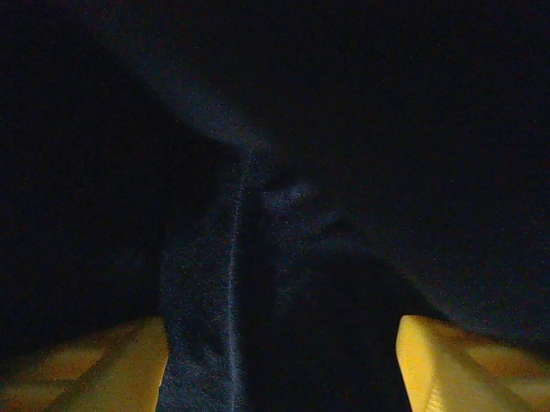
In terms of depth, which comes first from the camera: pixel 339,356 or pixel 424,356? pixel 424,356
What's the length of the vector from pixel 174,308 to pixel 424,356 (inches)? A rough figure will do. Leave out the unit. 5
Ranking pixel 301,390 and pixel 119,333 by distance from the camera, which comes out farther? pixel 301,390
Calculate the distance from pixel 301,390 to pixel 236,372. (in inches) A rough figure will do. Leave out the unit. 1
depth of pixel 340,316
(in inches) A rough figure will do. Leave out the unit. 6
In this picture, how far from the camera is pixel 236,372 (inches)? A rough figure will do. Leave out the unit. 6
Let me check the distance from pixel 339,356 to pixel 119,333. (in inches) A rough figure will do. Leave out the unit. 4
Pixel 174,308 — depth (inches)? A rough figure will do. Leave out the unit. 6
